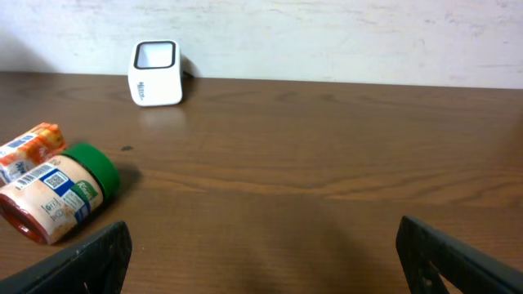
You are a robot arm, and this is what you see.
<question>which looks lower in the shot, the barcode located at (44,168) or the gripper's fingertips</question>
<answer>The gripper's fingertips.</answer>
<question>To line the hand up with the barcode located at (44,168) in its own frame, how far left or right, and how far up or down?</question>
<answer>Left by 19.6 cm, down by 4.7 cm.</answer>
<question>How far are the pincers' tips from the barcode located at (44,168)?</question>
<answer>24.3 cm.</answer>
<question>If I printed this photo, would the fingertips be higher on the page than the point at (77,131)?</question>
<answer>No.</answer>
